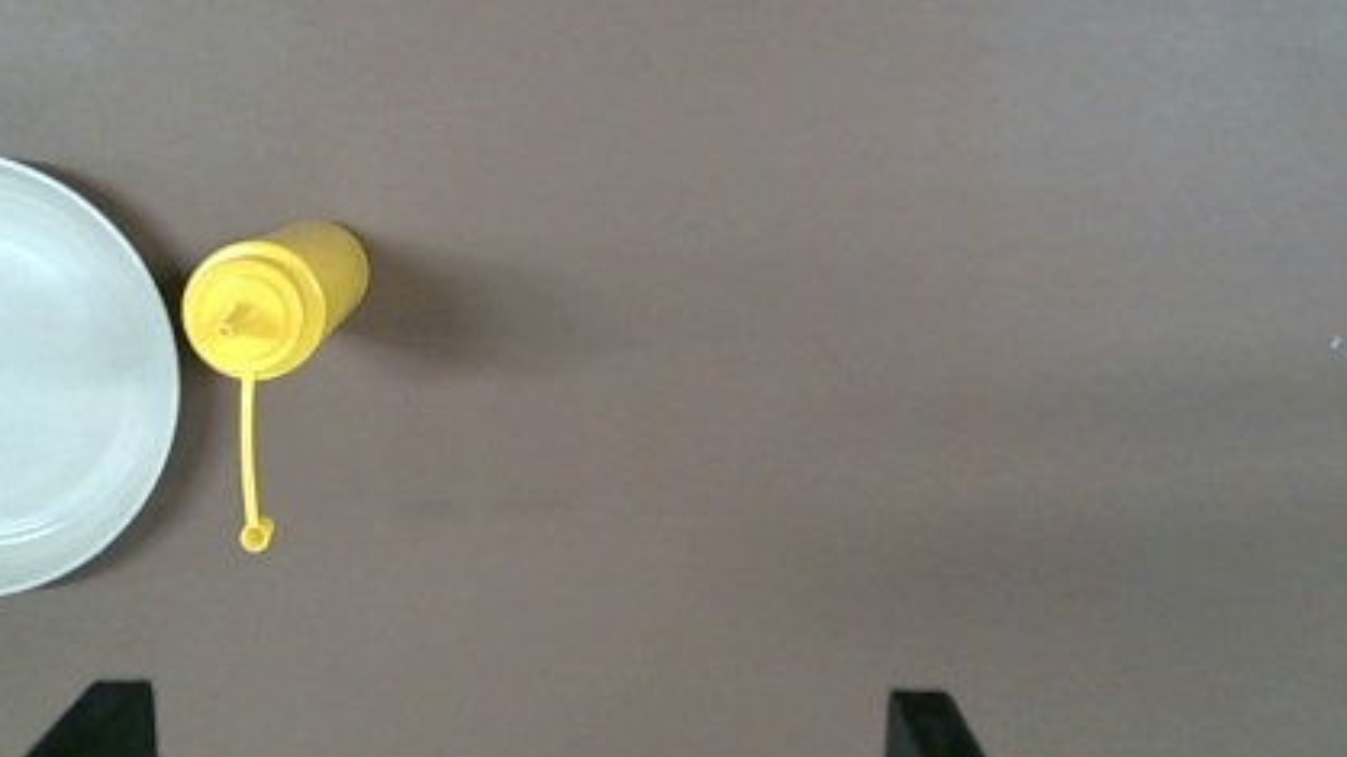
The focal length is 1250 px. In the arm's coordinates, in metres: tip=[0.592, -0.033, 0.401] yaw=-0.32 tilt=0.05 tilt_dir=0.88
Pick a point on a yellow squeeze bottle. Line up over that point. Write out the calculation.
Yellow squeeze bottle: pixel (265, 297)
Where the gripper would land: (566, 333)
Offset right in the picture ≈ -0.097 m
Offset up in the picture ≈ 0.031 m
Picture right, in the arm's axes = (cos(yaw), sin(yaw)) = (cos(-0.32), sin(-0.32)) = (0.949, -0.315)
Picture up, in the arm's axes = (-sin(yaw), cos(yaw)) = (0.315, 0.949)
Move = offset right × picture right + offset up × picture up = -0.097 × (0.949, -0.315) + 0.031 × (0.315, 0.949) = (-0.082, 0.060) m
New position = tip + move = (0.592, -0.033) + (-0.082, 0.060) = (0.510, 0.027) m
Length of the move = √((-0.082)² + 0.060²) = 0.102 m
Lined up before moving (within 0.02 m)? 0.102 ≥ 0.02, so no
